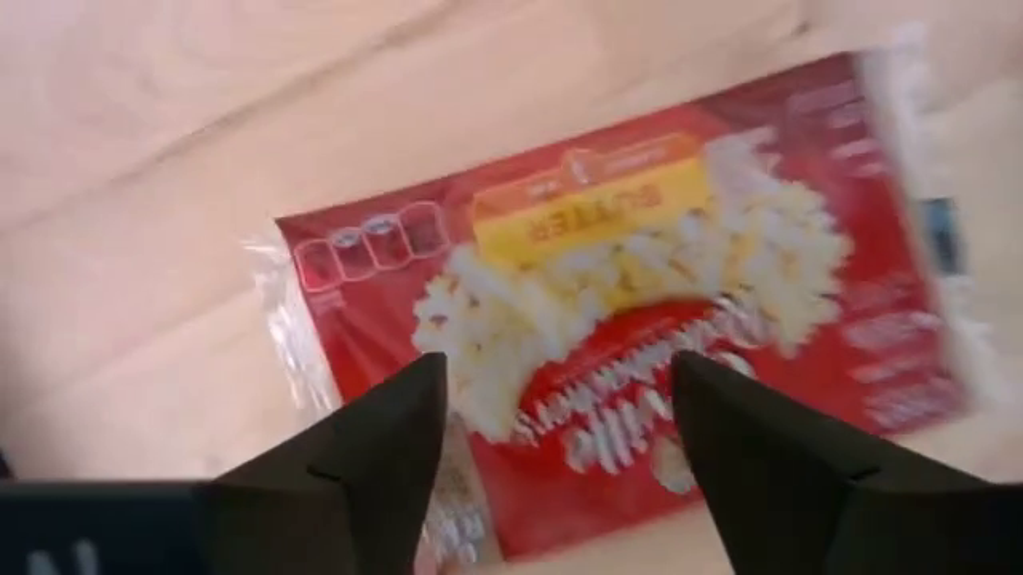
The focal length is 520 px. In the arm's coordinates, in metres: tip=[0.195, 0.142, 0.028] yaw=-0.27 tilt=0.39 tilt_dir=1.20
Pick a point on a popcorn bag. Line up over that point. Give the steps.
Popcorn bag: pixel (569, 256)
Spot straight below the gripper: (552, 371)
Offset right in the picture ~ 0.004 m
Offset up in the picture ~ 0.029 m
Picture right, in the arm's axes = (cos(yaw), sin(yaw)) = (cos(-0.27), sin(-0.27)) = (0.964, -0.267)
Picture up, in the arm's axes = (-sin(yaw), cos(yaw)) = (0.267, 0.964)
Move = offset right * picture right + offset up * picture up = 0.004 * (0.964, -0.267) + 0.029 * (0.267, 0.964) = (0.012, 0.027) m
Goal = tip + move = (0.195, 0.142) + (0.012, 0.027) = (0.207, 0.169) m
Length of the move = sqrt(0.012**2 + 0.027**2) = 0.030 m
Lined up already (within 0.02 m)? 0.030 >= 0.02, so no
